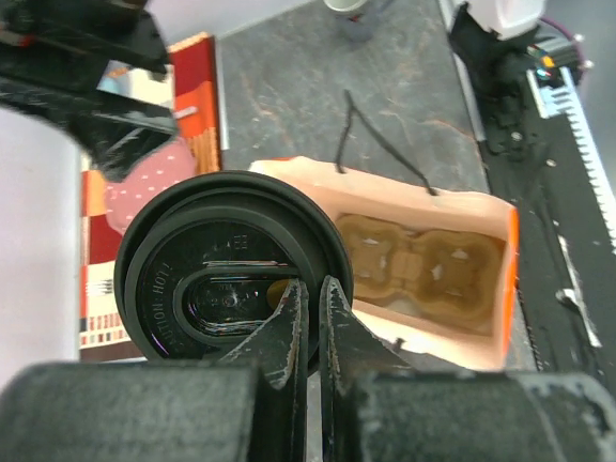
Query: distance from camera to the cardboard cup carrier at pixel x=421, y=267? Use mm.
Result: The cardboard cup carrier at pixel x=421, y=267 sits about 514 mm away.
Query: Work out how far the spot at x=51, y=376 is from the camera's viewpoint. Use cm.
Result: Looks like 3.4 cm.
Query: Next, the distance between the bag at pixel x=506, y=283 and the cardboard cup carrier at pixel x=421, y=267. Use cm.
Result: 23.8 cm
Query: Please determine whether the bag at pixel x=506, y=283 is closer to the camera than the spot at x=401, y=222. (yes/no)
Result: yes
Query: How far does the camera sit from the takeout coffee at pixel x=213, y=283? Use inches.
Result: It's about 6.1 in away.
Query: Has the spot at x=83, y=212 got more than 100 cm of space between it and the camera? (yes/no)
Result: no
